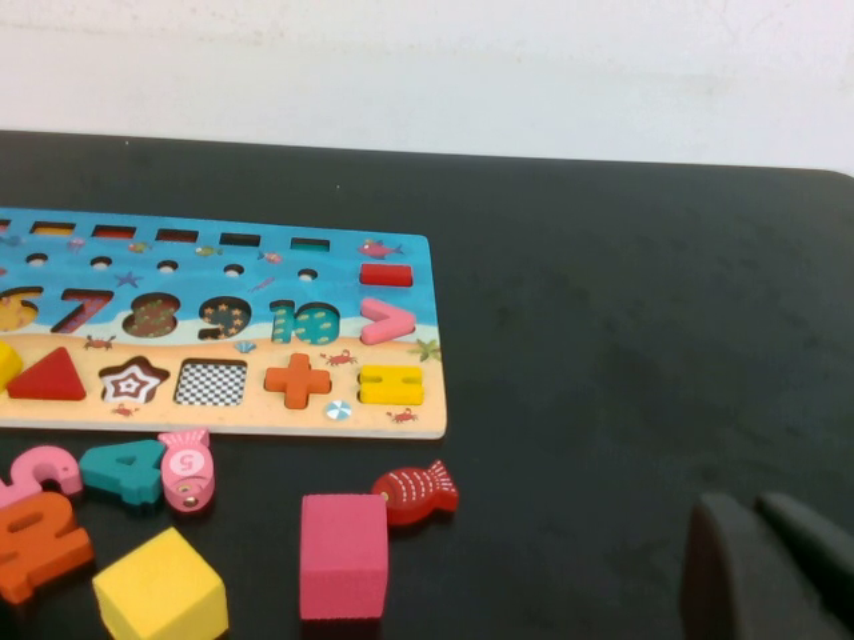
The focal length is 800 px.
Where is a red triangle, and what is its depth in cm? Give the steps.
Position in the image: (51, 379)
Endpoints: (46, 356), (46, 399)
Size in the image = 399 - 356 = 43 px
Physical size: about 2.0 cm
Depth = focal length * physical size / size in the image = 800 * 2.0 / 43 = 37.2 cm
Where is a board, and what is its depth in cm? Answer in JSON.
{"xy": [227, 327], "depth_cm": 39.4}
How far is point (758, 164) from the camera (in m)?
0.631
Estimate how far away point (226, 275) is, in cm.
42.8
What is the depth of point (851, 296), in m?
0.489
